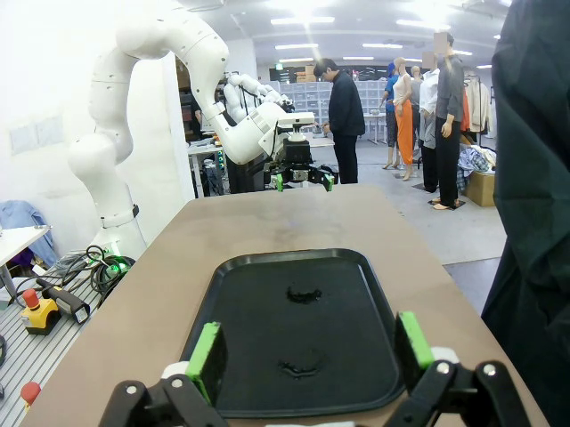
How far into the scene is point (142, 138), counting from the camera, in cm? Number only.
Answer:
168.9
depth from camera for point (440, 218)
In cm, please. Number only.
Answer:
288.7
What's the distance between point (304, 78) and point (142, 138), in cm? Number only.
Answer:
438.7
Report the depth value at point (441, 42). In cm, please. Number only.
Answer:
251.3
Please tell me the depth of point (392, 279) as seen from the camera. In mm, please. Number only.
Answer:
488
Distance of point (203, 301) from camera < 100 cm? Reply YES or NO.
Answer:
YES
